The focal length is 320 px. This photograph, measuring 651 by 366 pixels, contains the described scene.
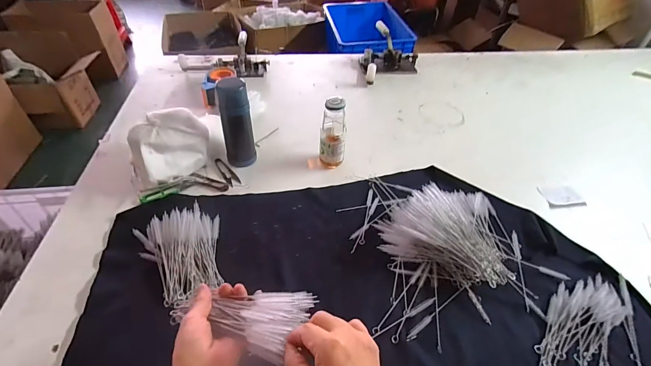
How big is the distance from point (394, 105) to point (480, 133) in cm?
26.4

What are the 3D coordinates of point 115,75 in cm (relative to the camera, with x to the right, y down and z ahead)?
(-149.5, -76.5, 230.9)

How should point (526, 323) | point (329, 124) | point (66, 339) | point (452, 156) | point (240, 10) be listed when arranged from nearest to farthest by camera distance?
point (66, 339)
point (526, 323)
point (329, 124)
point (452, 156)
point (240, 10)

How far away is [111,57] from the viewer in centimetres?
223.7

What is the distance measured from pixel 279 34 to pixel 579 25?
61.24 inches

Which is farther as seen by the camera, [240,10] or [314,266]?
[240,10]

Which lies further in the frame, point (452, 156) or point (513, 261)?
point (452, 156)

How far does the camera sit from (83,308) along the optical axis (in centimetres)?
50.6

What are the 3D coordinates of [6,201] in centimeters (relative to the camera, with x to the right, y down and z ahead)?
(-90.1, 5.3, 91.4)

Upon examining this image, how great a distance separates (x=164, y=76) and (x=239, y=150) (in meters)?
0.50

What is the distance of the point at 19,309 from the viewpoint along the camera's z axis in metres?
0.50

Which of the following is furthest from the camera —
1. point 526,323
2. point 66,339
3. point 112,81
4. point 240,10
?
point 112,81

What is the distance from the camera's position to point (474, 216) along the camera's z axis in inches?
26.28

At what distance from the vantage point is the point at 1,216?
0.94 meters

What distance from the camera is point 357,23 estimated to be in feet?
6.59

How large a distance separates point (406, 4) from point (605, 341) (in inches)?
90.48

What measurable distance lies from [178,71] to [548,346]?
3.883ft

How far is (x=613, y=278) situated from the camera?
1.919 feet

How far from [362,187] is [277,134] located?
0.947 feet

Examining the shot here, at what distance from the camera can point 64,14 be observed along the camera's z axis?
1.90 metres

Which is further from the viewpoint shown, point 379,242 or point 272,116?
point 272,116

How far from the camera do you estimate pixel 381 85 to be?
3.546 feet

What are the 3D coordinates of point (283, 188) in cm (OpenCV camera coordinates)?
(-9.5, 1.2, 72.2)
